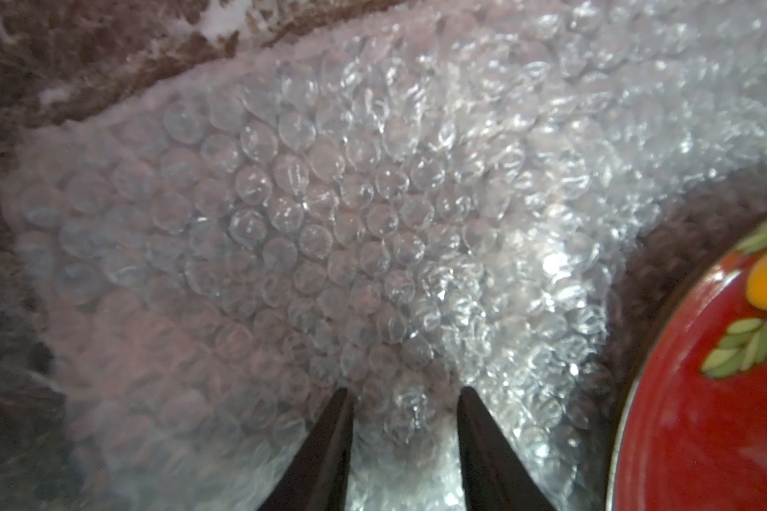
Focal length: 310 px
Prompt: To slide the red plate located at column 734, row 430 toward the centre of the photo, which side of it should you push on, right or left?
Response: right

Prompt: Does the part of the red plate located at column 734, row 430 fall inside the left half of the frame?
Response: no

